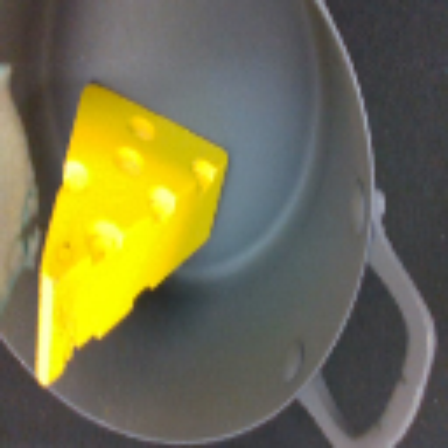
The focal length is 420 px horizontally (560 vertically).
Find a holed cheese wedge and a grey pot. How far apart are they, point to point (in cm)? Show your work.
Holed cheese wedge: at (124, 229), depth ≈ 13.0 cm
Grey pot: at (306, 194), depth ≈ 16.4 cm
Gap in the image plane ≈ 6.3 cm
Depth gap = 16.4 - 13.0 = 3.4 cm
Distance = sqrt(gap in the image plane^2 + depth gap^2) = sqrt(6.3^2 + 3.4^2) = 7.2 cm
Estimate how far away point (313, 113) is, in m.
0.156
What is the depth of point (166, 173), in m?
0.146
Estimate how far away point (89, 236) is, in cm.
12.7
